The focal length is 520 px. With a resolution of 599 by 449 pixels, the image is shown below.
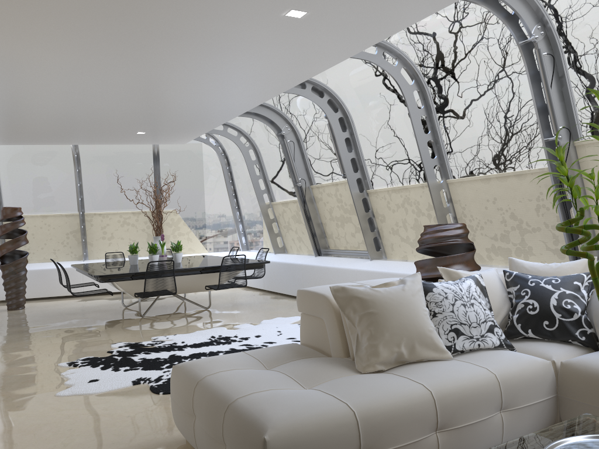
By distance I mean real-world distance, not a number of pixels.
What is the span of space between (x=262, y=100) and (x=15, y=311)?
587cm

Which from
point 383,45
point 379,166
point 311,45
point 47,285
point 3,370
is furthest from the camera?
point 47,285

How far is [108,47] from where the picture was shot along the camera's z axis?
449cm

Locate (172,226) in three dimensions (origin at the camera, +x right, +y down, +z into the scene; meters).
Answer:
(-2.78, 0.04, 11.34)

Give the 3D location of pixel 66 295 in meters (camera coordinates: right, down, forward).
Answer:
(-4.70, 1.44, 10.49)

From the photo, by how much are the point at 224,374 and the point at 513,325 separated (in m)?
1.86

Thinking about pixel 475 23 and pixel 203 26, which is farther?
pixel 475 23

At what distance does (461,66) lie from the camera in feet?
17.7

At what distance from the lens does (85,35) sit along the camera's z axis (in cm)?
420

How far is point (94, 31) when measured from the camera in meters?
4.13

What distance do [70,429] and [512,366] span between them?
283 cm

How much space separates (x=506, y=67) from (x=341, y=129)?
2.65 m

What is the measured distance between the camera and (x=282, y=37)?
14.5 feet

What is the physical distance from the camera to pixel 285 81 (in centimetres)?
581

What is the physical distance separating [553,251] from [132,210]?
852 cm

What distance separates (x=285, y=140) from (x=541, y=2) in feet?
15.3

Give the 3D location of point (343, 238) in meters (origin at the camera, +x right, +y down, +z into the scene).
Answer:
(0.71, 0.22, 8.33)

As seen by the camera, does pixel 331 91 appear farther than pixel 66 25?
Yes

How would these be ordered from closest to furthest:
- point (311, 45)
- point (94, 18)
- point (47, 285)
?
point (94, 18) → point (311, 45) → point (47, 285)

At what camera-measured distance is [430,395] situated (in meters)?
2.52

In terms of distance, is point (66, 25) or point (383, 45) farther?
point (383, 45)

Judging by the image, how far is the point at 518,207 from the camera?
5.34 meters

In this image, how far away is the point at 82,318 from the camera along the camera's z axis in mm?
7898
